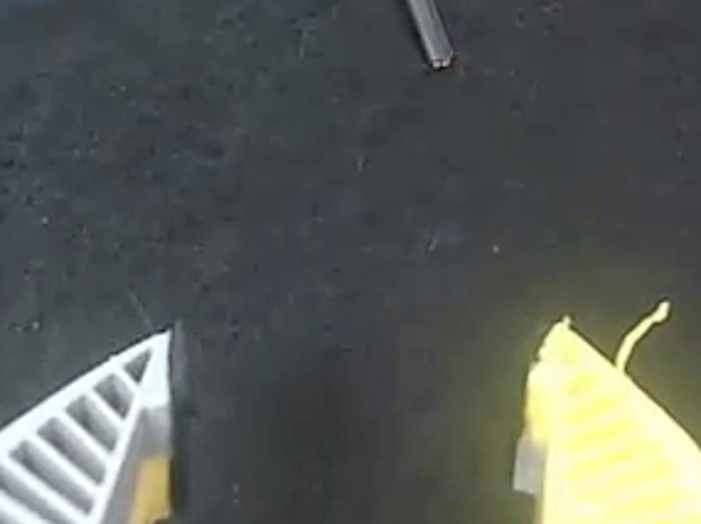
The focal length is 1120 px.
closer one? pixel (323, 483) / pixel (409, 23)
pixel (323, 483)
closer one? pixel (534, 126) / pixel (23, 244)
pixel (23, 244)
Compute the norm of the vector from pixel (323, 483) to pixel (23, 244). Measure in cm. Roughly is fine.
6 cm
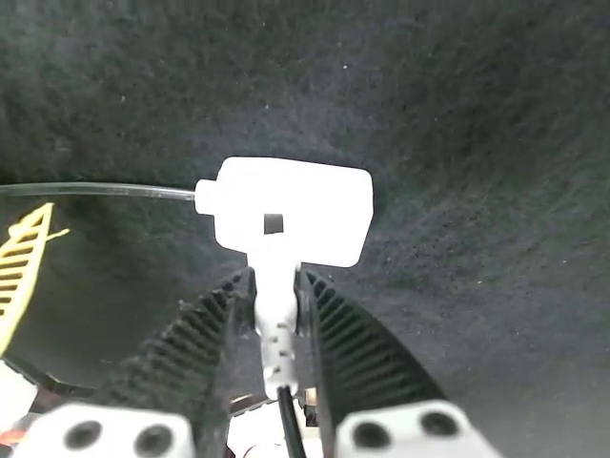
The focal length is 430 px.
closer one? pixel (371, 119) / pixel (549, 390)
pixel (371, 119)
closer one? pixel (252, 60) / pixel (42, 406)
pixel (252, 60)
Compute the norm of the vector from pixel (322, 222) to pixel (42, 406). Measure in cm. Roughly is fine.
25 cm
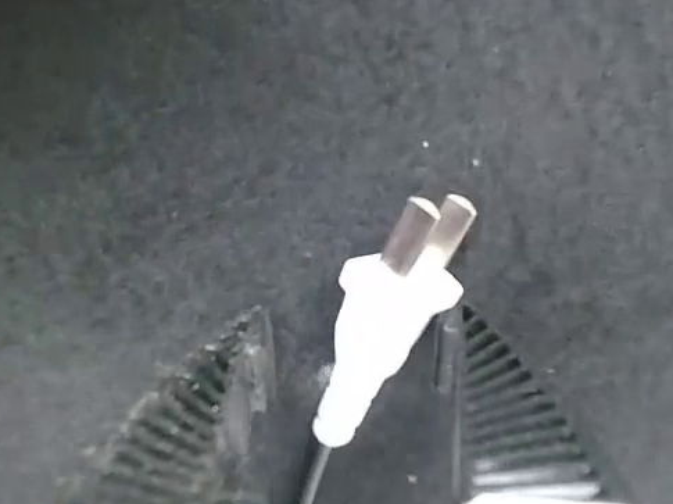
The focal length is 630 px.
closer one? pixel (375, 303) / pixel (645, 458)
pixel (375, 303)
Compute the norm of the vector from pixel (89, 311) to pixel (310, 171). Measure in cm. Roughly is fine.
5 cm
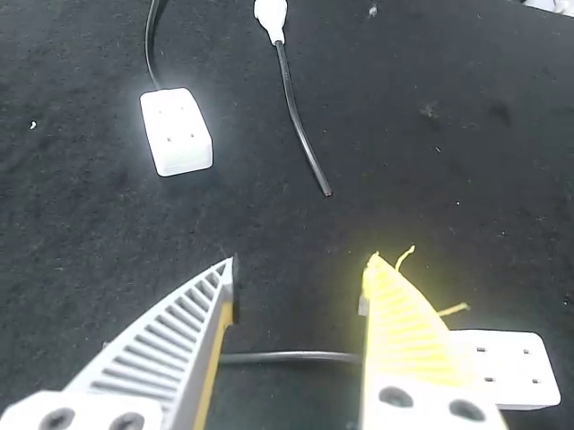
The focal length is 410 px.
closer one? pixel (555, 103) / pixel (501, 235)
pixel (501, 235)
Compute the norm of the vector from pixel (152, 233) to pixel (412, 113). Measure in cm. Roughly is fine.
19 cm
